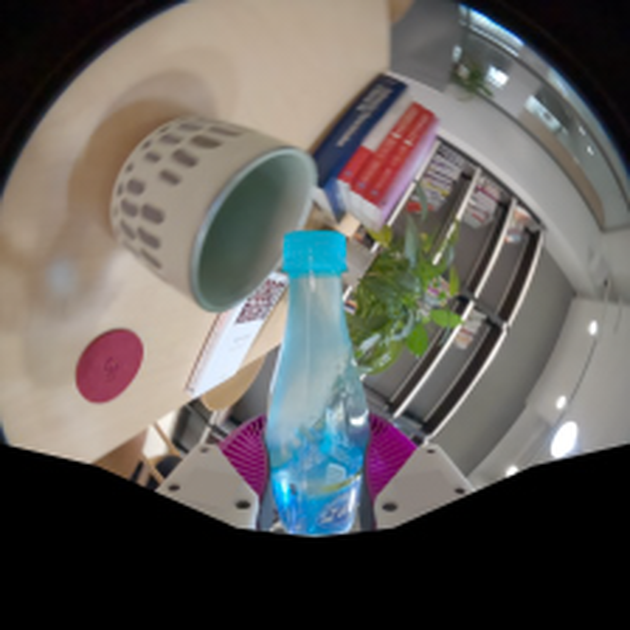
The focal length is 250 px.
So how far away from us is the point at <454, 147> in this picture? Don't use digits.
one hundred forty-two centimetres

Locate a round magenta coaster with one point.
<111, 361>

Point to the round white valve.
not in frame

the depth at the point at <473, 338>? Don't use digits.
one hundred eighty-one centimetres

